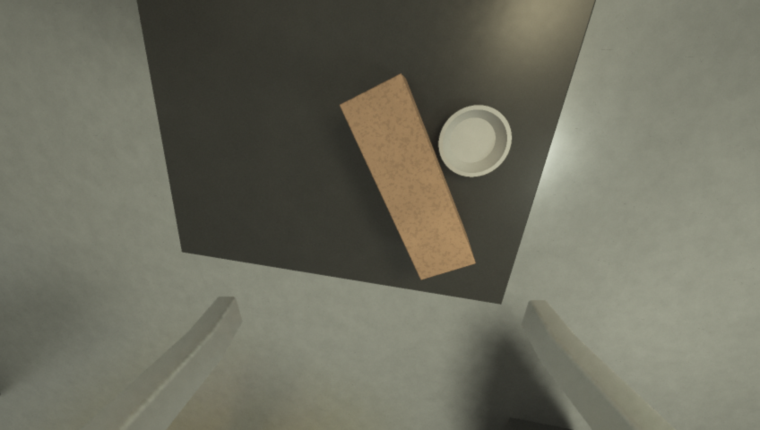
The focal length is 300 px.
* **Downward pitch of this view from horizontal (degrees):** 67
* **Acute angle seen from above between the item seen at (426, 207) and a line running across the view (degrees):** 65
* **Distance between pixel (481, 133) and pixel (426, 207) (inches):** 4.9
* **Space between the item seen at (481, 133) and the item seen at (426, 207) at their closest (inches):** 0.2
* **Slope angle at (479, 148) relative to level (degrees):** 0
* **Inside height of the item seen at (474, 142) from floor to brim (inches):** 0.6
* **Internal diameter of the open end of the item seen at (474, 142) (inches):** 2.9
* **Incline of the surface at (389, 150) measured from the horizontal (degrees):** 0
